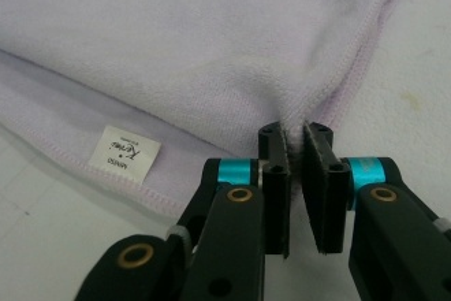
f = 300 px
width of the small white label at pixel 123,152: 2cm
